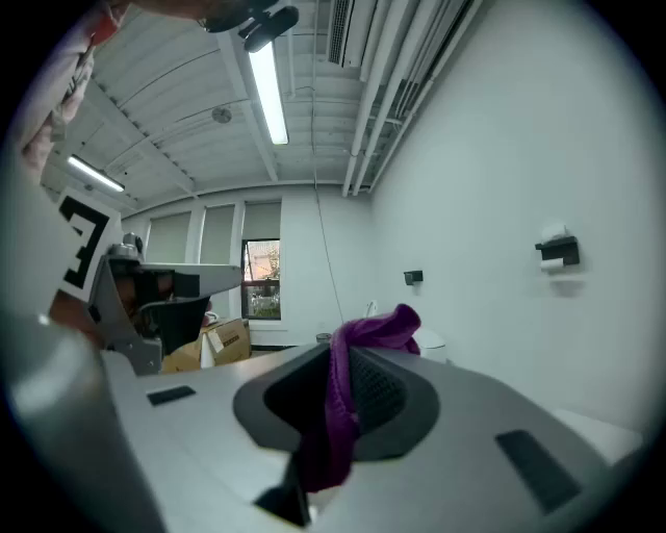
> What's the camera depth reading for pixel (273, 174)?
Options: 1.53 metres | 2.18 metres
2.18 metres
> Is pixel (424, 149) set back farther from the camera than pixel (312, 337)?
Options: Yes | No
No
> Say the depth of pixel (403, 246).
Options: 0.60 metres | 0.36 metres | 1.01 metres | 1.69 metres
1.69 metres
> Looking at this photo, what's the depth of pixel (380, 202)?
Options: 1.21 metres | 4.19 metres | 7.78 metres | 2.25 metres
2.25 metres
> Tell me the distance between pixel (380, 202) and pixel (403, 246).
Options: 0.46 metres | 0.94 metres | 1.90 metres | 0.23 metres
0.94 metres
> What distance is pixel (469, 345) from the camera at?
Options: 1.34 metres | 0.46 metres | 0.78 metres
0.78 metres
> What's the camera's distance to pixel (471, 246)?
Options: 0.27 metres | 0.81 metres | 0.47 metres
0.81 metres
